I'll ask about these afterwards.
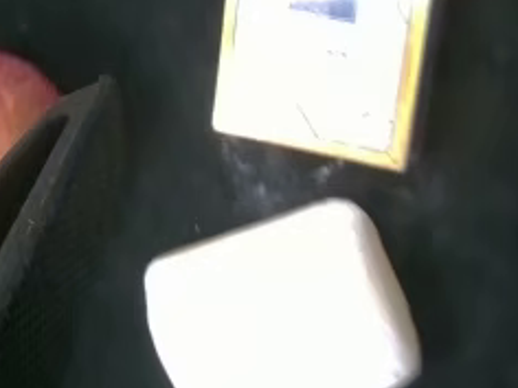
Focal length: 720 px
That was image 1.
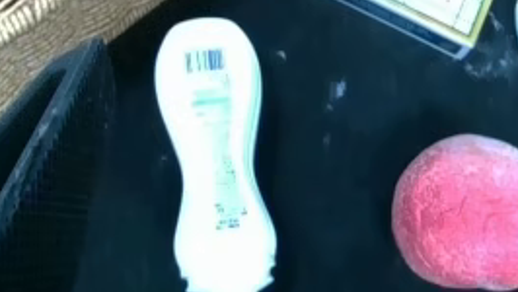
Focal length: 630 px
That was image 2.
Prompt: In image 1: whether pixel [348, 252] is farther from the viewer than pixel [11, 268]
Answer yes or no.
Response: Yes

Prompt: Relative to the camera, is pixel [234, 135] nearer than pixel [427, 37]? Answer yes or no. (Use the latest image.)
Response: Yes

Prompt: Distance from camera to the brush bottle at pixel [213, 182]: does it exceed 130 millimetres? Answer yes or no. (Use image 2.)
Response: Yes

